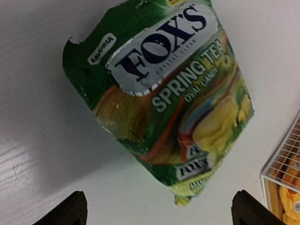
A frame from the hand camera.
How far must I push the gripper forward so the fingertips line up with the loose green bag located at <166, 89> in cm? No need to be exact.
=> 5 centimetres
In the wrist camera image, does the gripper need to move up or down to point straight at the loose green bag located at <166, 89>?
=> Up
